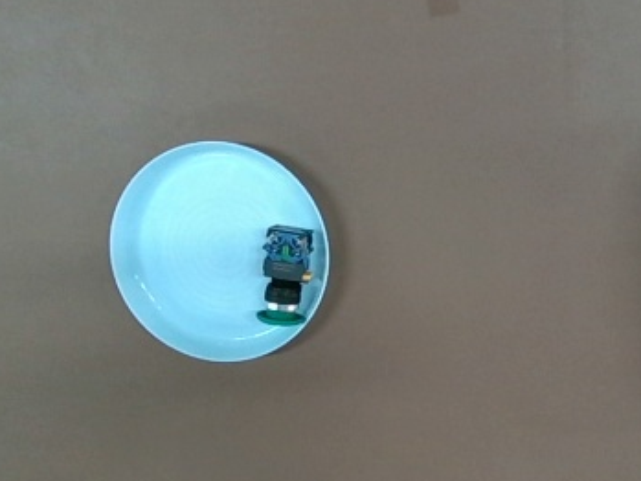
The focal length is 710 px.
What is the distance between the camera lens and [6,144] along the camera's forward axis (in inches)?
25.32

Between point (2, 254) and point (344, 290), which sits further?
point (2, 254)

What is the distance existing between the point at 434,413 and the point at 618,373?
0.521 ft

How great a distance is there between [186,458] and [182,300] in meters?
0.148

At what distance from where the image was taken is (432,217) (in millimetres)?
579

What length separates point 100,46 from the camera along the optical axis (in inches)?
24.06

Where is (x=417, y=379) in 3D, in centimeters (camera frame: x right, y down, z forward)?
(8.4, 11.9, 60.4)

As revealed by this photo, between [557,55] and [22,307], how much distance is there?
0.508 m

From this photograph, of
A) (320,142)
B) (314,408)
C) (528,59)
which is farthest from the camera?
(314,408)

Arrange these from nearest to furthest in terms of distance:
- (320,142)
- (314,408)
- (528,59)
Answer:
(528,59), (320,142), (314,408)

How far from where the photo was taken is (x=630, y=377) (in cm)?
56.6

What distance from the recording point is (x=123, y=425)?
66.7 cm

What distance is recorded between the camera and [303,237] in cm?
58.5

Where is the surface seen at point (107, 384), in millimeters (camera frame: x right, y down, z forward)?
(-188, 129, 664)

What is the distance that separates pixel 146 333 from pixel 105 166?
149mm

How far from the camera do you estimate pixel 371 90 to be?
0.571 m

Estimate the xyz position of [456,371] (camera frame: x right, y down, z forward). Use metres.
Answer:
(0.116, 0.112, 0.596)

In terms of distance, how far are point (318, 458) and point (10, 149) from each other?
377 mm

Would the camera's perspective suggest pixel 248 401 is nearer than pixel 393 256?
No

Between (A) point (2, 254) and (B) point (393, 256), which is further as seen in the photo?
(A) point (2, 254)

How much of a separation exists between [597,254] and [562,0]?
20.2 cm

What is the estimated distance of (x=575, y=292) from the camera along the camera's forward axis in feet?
1.852

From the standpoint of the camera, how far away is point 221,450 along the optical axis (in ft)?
2.141
